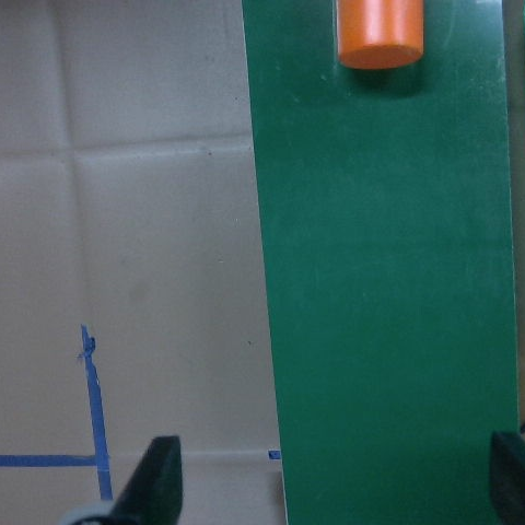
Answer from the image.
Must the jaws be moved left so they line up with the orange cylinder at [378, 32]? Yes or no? No.
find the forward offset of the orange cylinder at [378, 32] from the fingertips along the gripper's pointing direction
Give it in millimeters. 115 millimeters.
